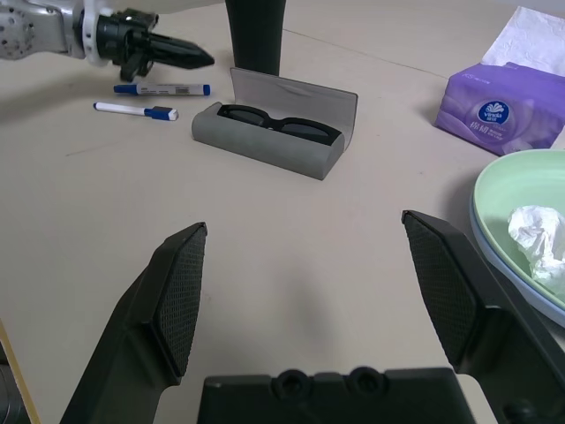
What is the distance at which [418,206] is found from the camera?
1.004ft

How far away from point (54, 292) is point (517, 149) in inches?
16.74

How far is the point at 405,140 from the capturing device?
0.387 meters

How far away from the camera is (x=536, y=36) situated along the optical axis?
0.353m

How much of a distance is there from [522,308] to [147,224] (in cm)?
25.8

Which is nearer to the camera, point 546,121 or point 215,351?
point 215,351

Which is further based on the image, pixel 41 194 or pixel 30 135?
pixel 30 135

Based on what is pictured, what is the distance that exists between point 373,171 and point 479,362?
0.896 feet

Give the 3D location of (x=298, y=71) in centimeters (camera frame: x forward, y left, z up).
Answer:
(52.1, -3.0, 21.0)

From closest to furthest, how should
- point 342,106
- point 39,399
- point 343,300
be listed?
point 39,399
point 343,300
point 342,106

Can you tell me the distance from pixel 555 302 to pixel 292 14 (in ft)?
2.442

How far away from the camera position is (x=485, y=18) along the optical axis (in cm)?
77.7

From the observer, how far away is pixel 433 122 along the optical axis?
0.418m

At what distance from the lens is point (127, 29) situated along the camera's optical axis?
1.184 ft

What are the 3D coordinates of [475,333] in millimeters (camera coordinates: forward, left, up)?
(81, -46, -29)

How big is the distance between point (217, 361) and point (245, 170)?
187mm

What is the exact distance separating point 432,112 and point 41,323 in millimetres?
454

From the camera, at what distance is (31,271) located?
0.240 m

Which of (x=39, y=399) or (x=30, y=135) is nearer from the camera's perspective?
(x=39, y=399)

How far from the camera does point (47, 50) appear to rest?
1.206ft

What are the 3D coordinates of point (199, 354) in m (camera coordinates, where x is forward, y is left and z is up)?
(0.202, 0.046, -0.084)

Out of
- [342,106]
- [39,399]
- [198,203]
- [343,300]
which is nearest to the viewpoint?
[39,399]

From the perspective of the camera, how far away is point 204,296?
0.232 metres
